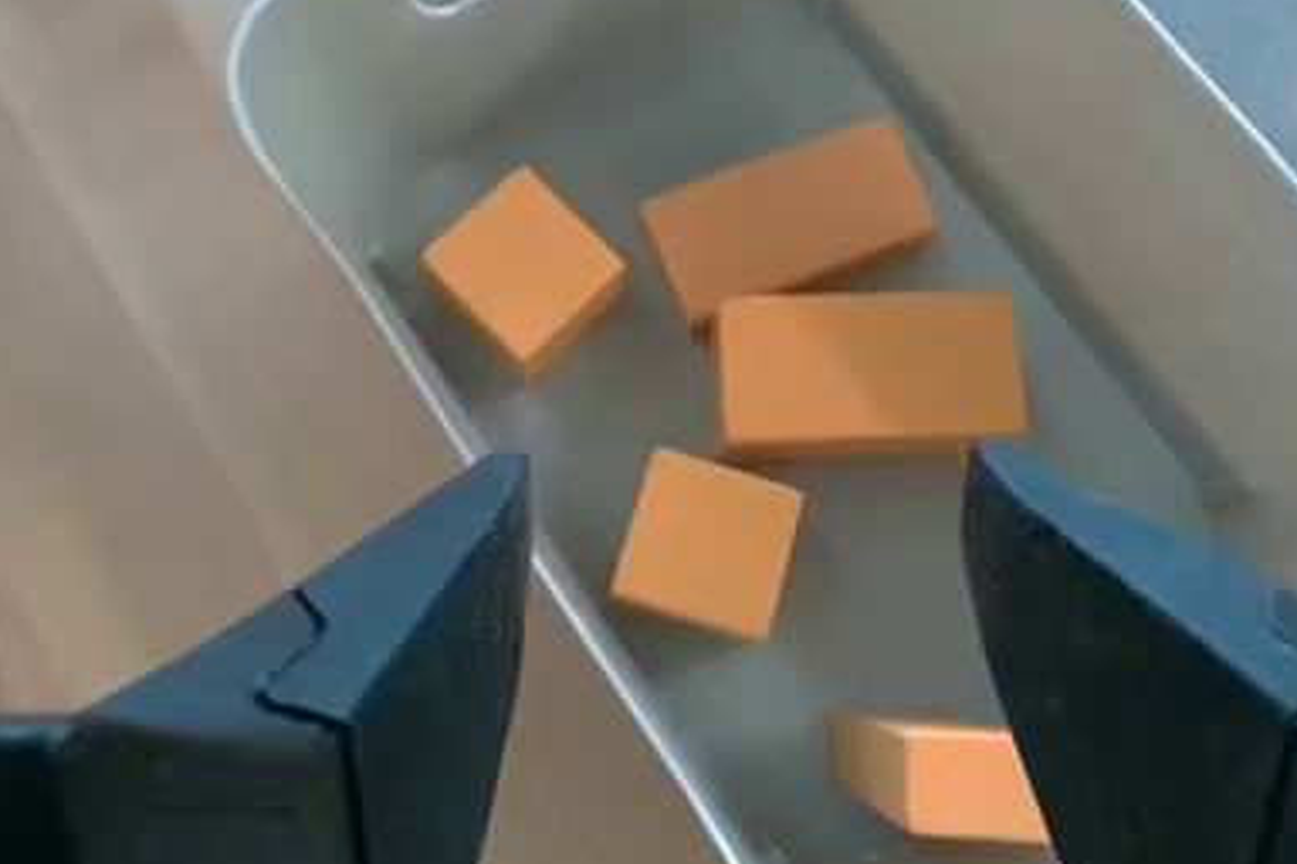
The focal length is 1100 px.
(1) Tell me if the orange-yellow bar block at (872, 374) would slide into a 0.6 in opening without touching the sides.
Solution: Nope
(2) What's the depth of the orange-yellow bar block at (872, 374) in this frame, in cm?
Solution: The distance between the lens and the orange-yellow bar block at (872, 374) is 21.8 cm.
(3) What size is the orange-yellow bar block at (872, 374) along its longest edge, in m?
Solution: Lengthwise, the orange-yellow bar block at (872, 374) comes in at around 0.060 m.
